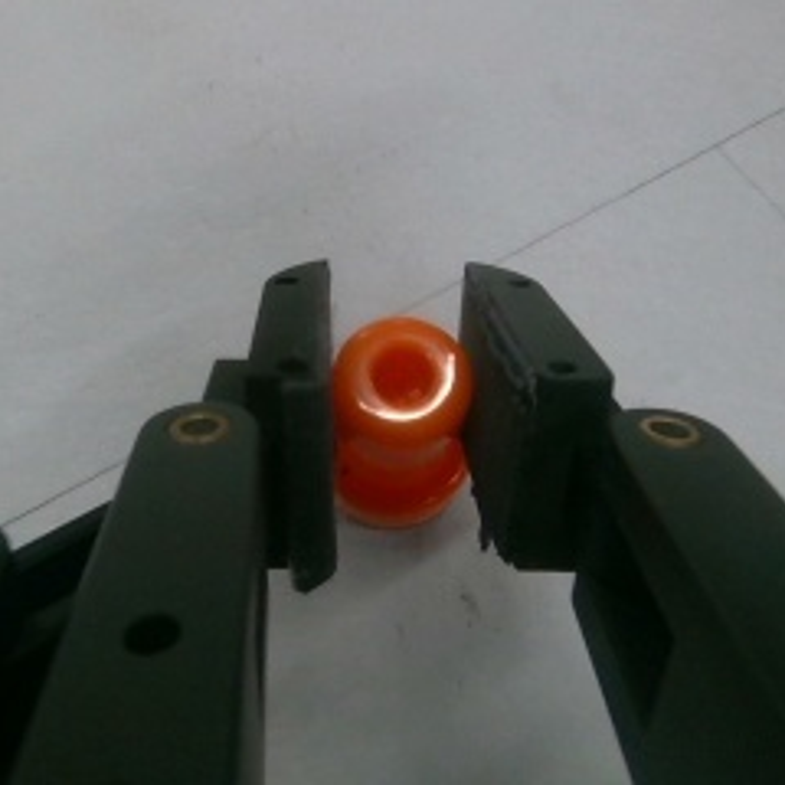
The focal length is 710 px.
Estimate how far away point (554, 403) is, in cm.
8.2
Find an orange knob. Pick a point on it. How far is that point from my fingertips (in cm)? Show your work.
Where the fingertips would meet: pixel (378, 361), depth: about 10.8 cm
Orange knob: pixel (400, 371), depth: about 10.4 cm
Ahead = object depth - fingertip depth = 10.4 - 10.8 = -0.4 cm
Right of the fingertips: about 0.3 cm
Down from the fingertips: about 0.1 cm
Distance = sqrt(ahead^2 + right^2 + down^2) = sqrt((-0.4)^2 + 0.3^2 + 0.1^2) = 0.5 cm
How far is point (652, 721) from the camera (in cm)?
6.7
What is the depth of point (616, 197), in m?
0.139
